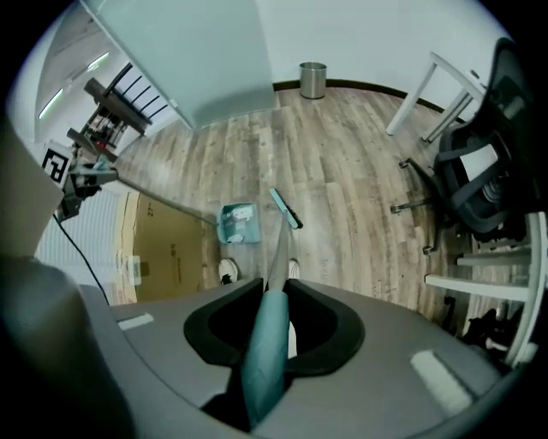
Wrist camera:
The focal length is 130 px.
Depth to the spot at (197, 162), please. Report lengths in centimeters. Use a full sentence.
In this image, the depth of the spot at (197, 162) is roughly 93 cm.
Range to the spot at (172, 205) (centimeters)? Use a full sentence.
The spot at (172, 205) has a depth from the camera of 38 cm.
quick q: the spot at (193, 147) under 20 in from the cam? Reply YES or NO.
NO
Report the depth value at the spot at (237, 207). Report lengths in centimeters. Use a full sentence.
The spot at (237, 207) has a depth from the camera of 76 cm.
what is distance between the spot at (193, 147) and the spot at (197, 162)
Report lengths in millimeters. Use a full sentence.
The distance separating the spot at (193, 147) and the spot at (197, 162) is roughly 220 mm.
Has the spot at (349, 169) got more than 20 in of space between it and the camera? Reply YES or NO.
YES
